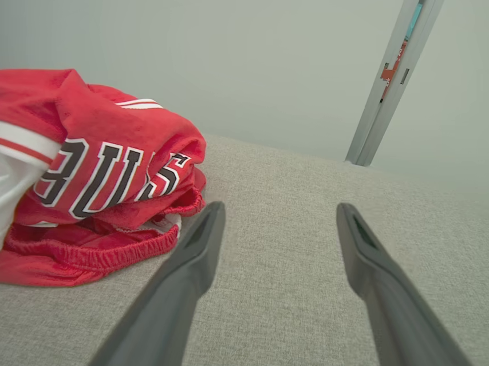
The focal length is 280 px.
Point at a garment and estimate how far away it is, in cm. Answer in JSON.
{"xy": [67, 180], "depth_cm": 16.8}
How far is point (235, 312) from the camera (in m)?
0.204
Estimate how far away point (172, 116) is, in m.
0.240
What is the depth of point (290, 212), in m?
0.306
